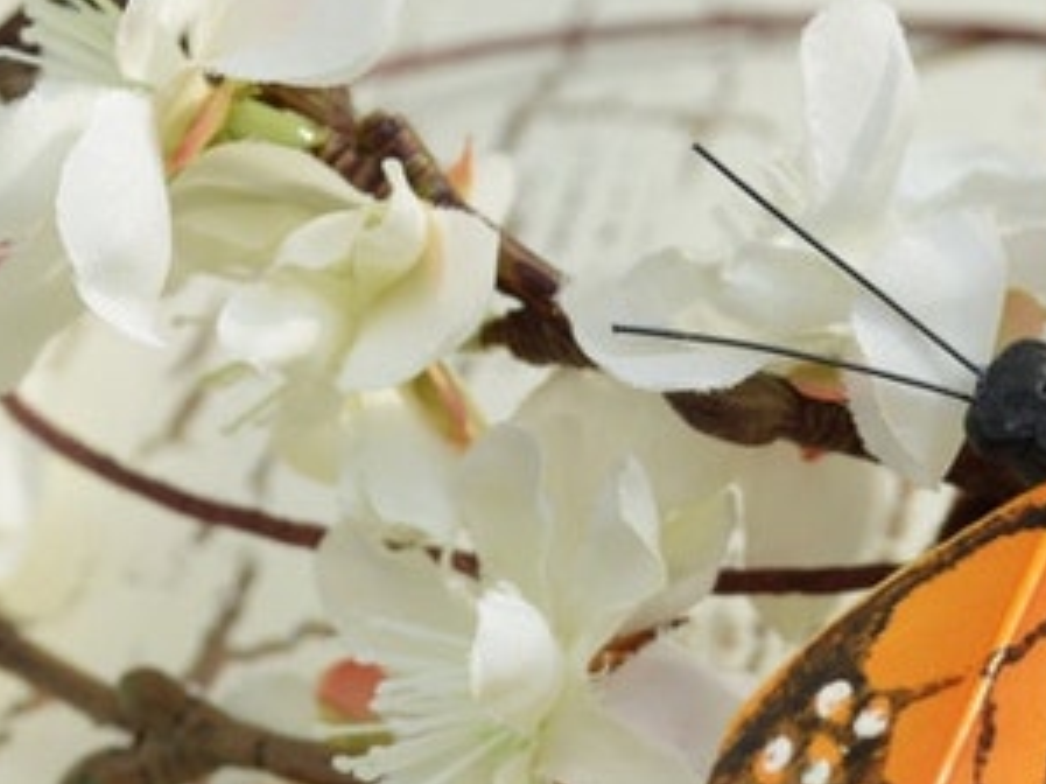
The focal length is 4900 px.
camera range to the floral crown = 0.312 m
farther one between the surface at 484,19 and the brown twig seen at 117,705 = the surface at 484,19
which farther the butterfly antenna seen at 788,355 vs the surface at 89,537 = the surface at 89,537
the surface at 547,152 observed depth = 0.437 m
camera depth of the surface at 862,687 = 0.286 m
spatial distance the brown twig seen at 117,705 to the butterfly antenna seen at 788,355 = 0.070 m
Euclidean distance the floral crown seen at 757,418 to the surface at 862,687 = 0.031 m
